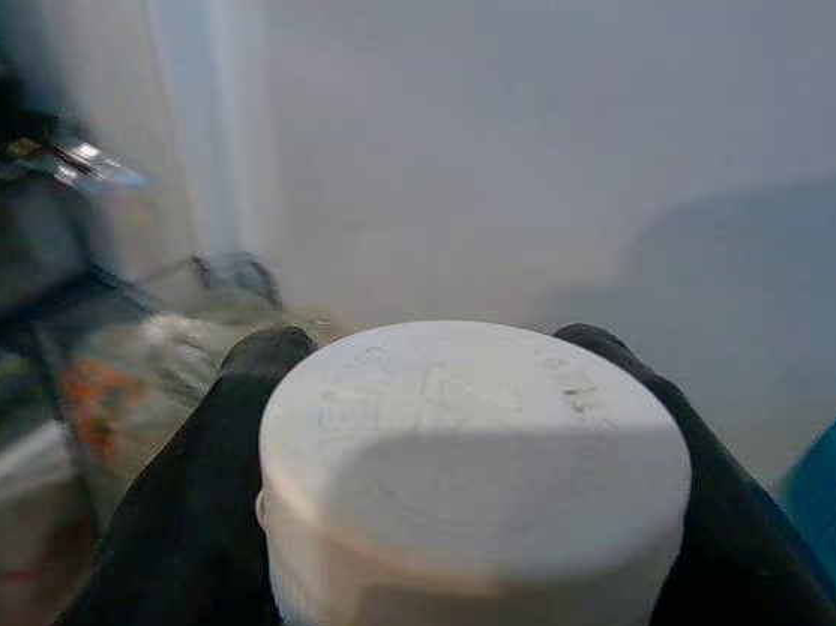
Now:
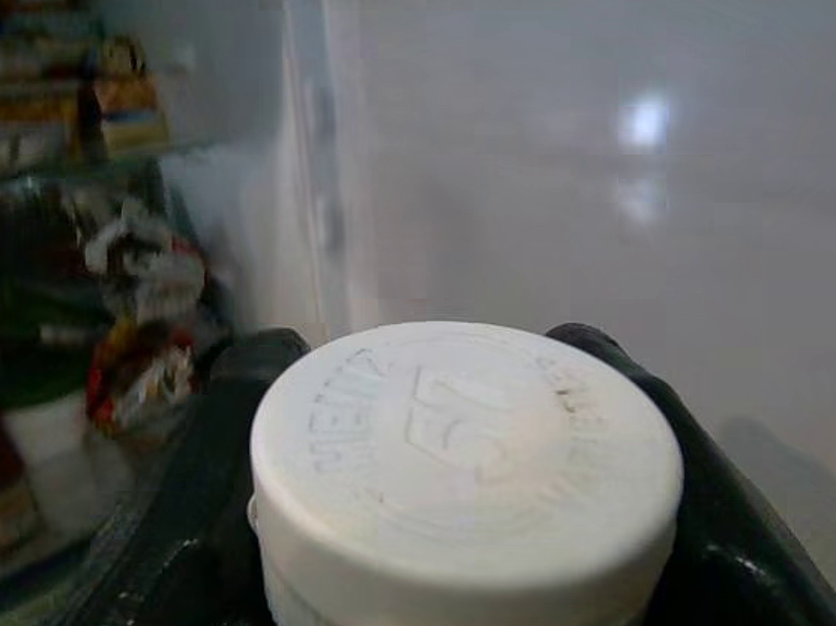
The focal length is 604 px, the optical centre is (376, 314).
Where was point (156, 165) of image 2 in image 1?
out of view
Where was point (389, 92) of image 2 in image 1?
out of view
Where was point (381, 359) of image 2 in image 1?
moved
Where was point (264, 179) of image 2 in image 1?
out of view
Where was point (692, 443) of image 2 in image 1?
on the gripper
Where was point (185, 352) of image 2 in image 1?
out of view
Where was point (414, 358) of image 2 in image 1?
moved
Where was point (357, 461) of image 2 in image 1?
moved
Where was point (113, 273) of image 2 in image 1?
out of view
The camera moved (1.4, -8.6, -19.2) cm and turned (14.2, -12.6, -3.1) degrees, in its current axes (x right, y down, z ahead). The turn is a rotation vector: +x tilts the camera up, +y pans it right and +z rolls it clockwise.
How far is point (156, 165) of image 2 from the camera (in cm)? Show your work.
Same point in image 1: out of view, so can't triangulate
Estimated depth: about 68.5 cm
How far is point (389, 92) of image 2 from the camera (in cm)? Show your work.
Same point in image 1: out of view, so can't triangulate
Estimated depth: about 33.1 cm
